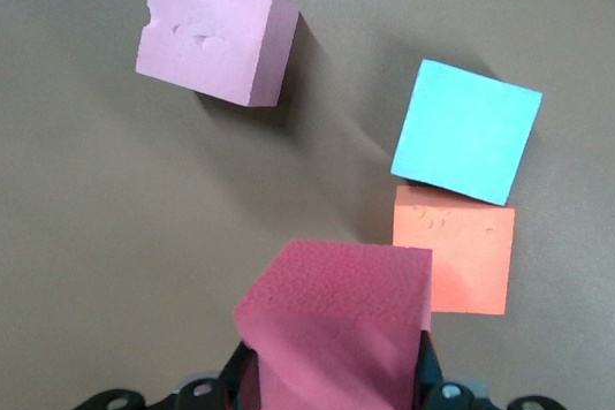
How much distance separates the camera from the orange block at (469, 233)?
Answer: 233 millimetres
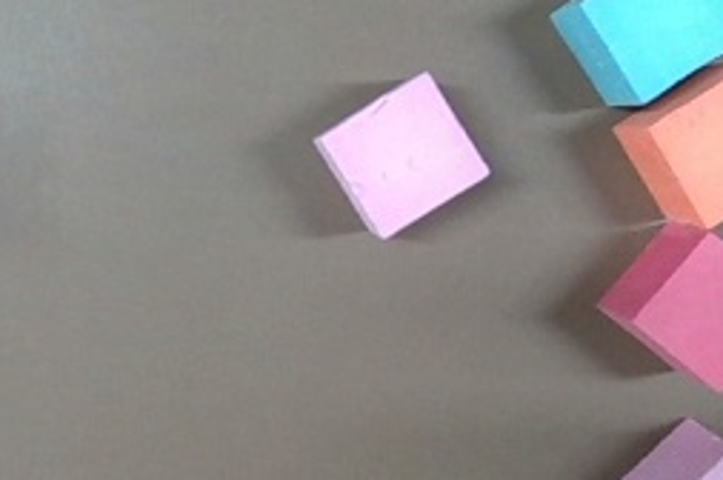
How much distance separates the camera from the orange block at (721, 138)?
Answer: 538 millimetres
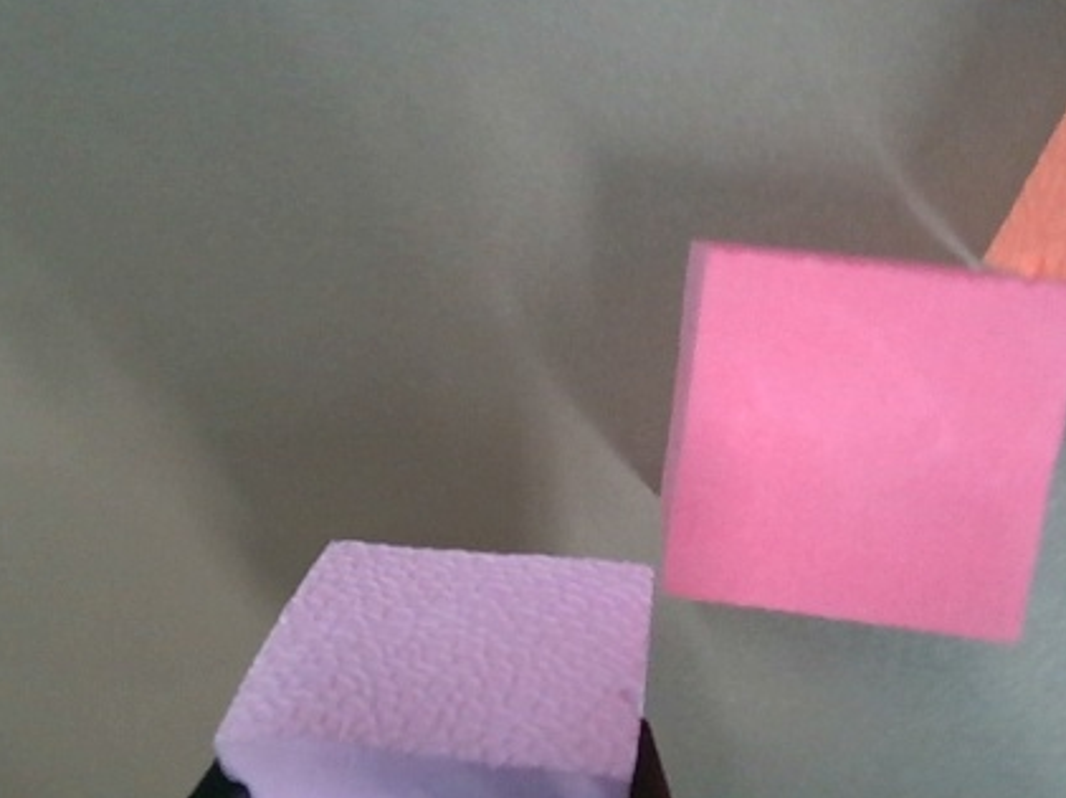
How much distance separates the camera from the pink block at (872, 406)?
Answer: 157 millimetres
